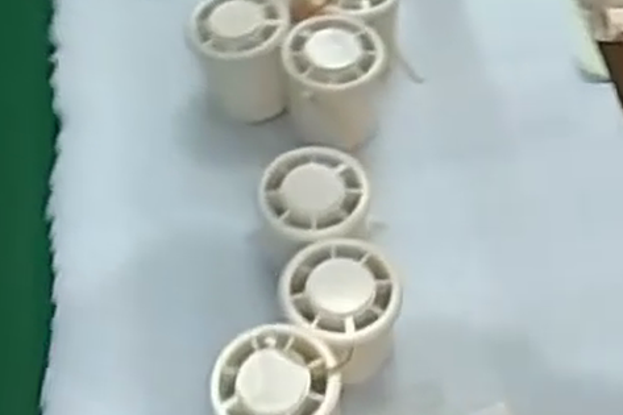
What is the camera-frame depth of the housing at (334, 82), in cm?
55.3
